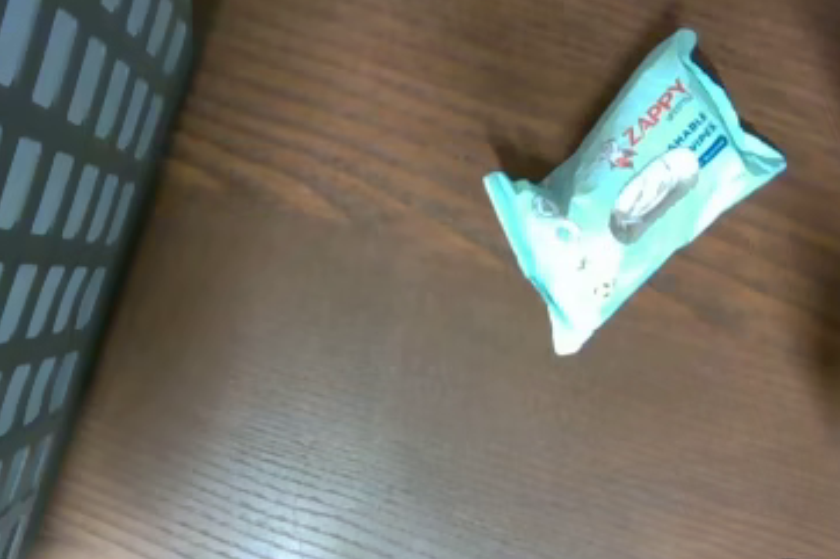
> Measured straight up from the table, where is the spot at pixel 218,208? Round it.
Around 0 inches.
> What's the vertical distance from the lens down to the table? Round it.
Around 14 inches.
